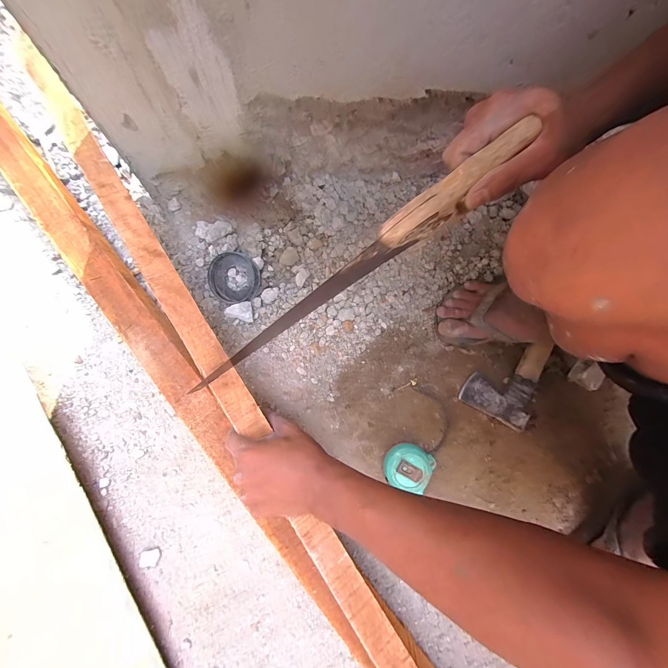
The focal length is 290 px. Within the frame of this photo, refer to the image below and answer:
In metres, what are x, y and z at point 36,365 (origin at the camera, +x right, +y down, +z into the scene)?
(-0.488, 0.052, 0.483)

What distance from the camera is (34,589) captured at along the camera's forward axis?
0.366m

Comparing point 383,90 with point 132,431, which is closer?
point 383,90

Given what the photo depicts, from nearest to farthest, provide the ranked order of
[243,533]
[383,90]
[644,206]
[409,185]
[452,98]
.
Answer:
[644,206], [383,90], [452,98], [243,533], [409,185]

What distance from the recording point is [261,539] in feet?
1.427

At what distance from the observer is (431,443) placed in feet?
1.463

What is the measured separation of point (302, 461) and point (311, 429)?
0.472ft

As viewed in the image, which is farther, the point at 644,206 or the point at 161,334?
the point at 161,334

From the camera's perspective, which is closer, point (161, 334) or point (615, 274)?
point (615, 274)

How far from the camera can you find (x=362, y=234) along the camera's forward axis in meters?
0.515

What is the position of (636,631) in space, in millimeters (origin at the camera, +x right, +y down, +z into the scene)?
(143, 141, 140)

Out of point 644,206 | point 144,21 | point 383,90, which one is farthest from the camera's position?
point 383,90

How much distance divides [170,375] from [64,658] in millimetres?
348

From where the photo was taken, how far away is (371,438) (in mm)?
451

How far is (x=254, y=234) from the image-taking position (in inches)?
19.93

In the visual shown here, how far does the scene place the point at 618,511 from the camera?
42.0cm

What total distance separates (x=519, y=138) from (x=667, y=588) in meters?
0.283

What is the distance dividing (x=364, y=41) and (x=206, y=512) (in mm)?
629

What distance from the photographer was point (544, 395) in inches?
19.52

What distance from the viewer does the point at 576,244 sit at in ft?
0.414

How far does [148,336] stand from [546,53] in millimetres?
613

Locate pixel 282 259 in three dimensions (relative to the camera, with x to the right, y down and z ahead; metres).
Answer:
(-0.085, -0.123, 0.487)

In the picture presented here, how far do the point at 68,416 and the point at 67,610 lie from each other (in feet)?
0.829
